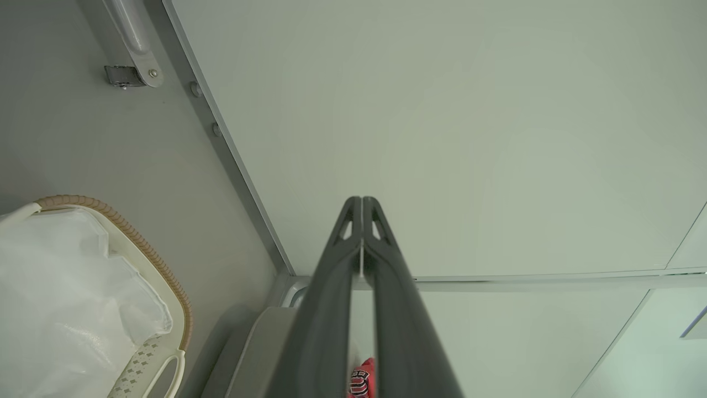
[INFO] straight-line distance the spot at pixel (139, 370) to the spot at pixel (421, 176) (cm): 64
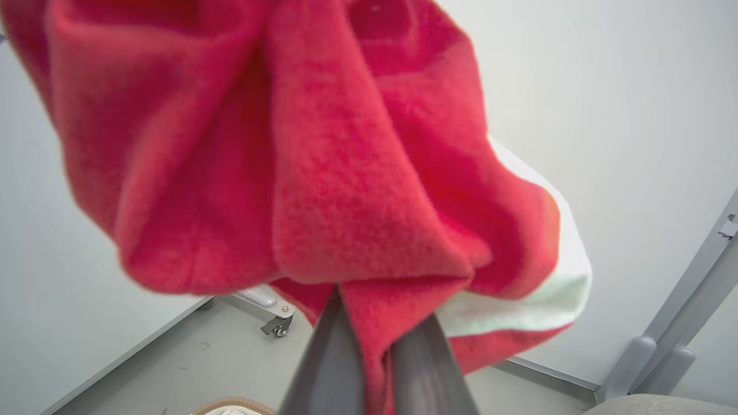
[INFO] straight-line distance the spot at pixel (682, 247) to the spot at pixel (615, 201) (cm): 13
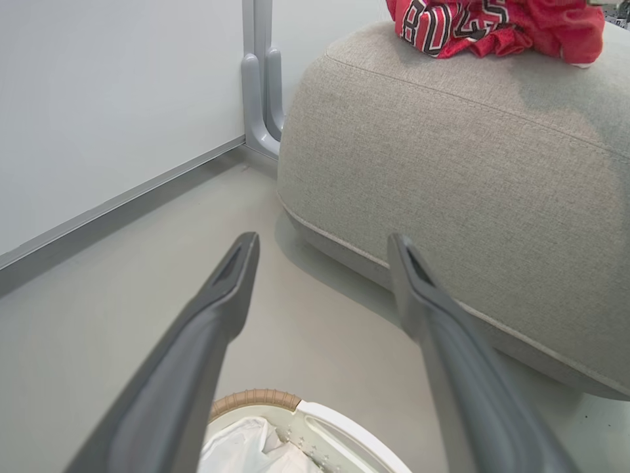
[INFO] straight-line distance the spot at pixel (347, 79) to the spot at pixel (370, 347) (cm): 35
